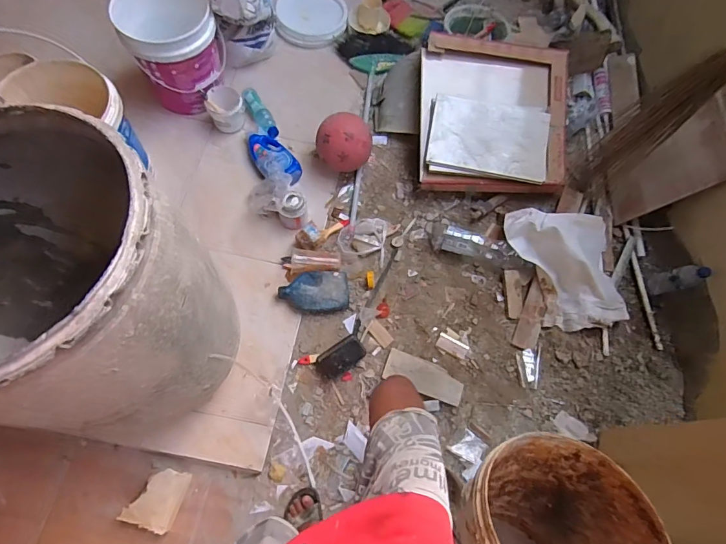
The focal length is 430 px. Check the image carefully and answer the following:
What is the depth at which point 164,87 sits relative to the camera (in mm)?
1397

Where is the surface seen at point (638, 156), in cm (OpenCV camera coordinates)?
(83.4, -35.1, 129.2)

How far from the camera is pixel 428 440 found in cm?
62.9

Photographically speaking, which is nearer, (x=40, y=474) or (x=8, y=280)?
(x=8, y=280)

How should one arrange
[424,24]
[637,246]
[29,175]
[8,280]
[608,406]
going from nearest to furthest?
[29,175]
[8,280]
[608,406]
[637,246]
[424,24]

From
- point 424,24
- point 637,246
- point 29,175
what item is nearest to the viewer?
point 29,175

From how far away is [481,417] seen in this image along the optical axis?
4.008 feet

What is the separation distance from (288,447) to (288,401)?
0.123 m

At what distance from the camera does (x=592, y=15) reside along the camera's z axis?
4.879ft

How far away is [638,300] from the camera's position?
4.340 feet

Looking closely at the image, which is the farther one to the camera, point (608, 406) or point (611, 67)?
point (611, 67)

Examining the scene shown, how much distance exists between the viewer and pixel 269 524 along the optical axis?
2.324ft

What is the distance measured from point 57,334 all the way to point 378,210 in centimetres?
104.5

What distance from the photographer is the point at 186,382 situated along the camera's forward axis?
88.1 centimetres

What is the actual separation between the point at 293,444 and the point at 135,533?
429 mm

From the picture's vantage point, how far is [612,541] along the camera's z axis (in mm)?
749

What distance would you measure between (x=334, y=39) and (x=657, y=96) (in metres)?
1.087

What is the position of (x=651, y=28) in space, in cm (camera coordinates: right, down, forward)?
(101.8, -85.7, 150.7)

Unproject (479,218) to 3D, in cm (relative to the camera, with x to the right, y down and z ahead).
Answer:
(39.0, -17.8, 143.5)

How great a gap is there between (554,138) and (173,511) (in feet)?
5.089

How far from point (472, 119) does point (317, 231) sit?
0.604m

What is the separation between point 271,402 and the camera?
1.195 metres

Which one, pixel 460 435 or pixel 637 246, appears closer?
pixel 460 435
